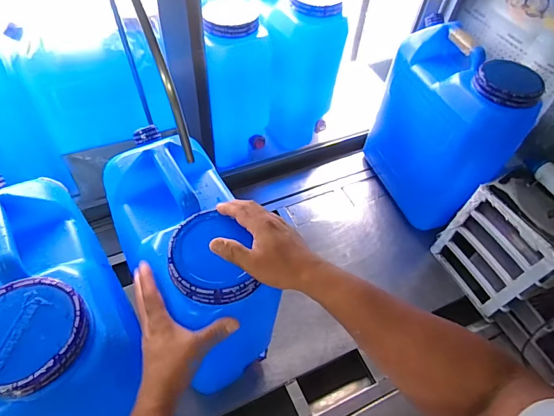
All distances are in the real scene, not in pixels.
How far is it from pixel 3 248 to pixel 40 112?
469 millimetres

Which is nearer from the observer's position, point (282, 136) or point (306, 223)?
point (306, 223)

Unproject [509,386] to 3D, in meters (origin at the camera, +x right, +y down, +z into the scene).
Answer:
(0.199, 0.153, 0.338)

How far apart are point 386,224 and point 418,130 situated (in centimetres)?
26.3

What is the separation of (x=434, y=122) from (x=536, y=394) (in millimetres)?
602

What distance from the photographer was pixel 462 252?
0.884 meters

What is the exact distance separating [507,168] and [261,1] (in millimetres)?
697

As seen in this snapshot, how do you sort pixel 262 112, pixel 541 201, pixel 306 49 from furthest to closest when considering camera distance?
1. pixel 262 112
2. pixel 306 49
3. pixel 541 201

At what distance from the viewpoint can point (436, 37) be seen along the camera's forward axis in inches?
33.10

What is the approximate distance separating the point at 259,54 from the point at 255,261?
60.5 cm

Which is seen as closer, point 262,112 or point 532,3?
point 532,3

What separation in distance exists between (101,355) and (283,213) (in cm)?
63.9

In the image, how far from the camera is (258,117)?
3.377 ft

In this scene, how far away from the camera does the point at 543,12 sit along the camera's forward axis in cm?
76.3

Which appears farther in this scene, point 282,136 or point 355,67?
point 355,67

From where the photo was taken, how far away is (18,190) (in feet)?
1.677

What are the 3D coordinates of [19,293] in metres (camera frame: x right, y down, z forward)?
(-0.273, 0.091, 0.420)

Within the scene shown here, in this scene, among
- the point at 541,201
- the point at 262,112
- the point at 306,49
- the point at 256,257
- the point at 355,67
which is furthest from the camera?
the point at 355,67

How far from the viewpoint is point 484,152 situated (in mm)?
784

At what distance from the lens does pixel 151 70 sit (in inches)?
31.59

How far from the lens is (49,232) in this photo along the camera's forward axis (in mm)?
536

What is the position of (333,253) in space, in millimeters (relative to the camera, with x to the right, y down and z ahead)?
(137, 110, 957)

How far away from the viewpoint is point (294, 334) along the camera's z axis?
0.826 m
